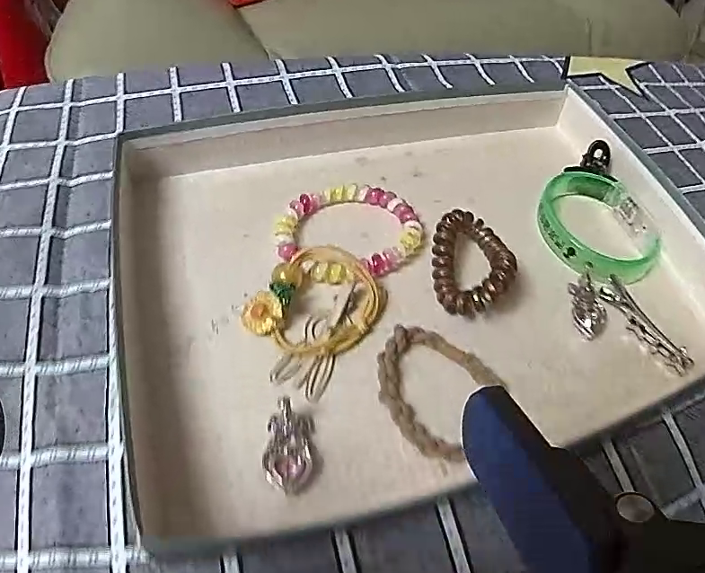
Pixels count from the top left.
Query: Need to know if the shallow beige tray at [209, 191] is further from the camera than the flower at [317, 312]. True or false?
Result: true
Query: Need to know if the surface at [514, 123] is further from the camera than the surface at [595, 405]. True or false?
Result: true
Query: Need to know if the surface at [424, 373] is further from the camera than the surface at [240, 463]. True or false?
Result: true
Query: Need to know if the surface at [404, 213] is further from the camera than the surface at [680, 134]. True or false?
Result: false
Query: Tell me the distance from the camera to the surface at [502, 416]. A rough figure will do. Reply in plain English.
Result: 4 in or so.
